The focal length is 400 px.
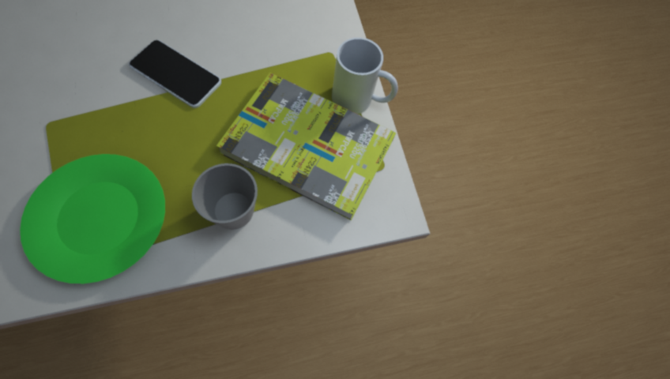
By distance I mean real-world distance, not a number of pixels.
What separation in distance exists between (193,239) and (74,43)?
43.3 cm

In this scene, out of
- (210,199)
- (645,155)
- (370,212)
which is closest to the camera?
(210,199)

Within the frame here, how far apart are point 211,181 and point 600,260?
147.2 centimetres

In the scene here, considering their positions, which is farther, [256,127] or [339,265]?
[339,265]

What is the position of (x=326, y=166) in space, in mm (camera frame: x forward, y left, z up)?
(616, 13, 36)

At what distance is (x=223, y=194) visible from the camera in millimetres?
604

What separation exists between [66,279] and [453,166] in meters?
1.319

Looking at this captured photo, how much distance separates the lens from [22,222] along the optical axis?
55.8cm

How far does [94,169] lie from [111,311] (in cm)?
84.3

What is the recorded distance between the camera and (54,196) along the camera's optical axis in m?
0.581

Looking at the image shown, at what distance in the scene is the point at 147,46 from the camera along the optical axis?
69.6 cm

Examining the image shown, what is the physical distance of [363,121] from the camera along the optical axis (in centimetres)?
65.2

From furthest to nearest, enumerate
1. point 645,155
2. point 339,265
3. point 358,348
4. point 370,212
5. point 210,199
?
point 645,155, point 339,265, point 358,348, point 370,212, point 210,199

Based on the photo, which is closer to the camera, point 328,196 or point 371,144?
point 328,196

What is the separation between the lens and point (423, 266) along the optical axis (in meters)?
1.384

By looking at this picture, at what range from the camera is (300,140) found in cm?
62.9

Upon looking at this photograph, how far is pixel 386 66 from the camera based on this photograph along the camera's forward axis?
170.1 cm

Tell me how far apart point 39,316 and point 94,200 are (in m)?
0.169

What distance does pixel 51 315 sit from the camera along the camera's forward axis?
53.9cm

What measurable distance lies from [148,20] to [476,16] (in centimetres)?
159.0

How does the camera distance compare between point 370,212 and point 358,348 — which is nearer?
point 370,212

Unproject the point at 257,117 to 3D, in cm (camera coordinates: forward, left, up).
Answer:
(63.9, 12.5, 11.7)

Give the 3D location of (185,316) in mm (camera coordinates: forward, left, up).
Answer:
(1262, 478, -405)
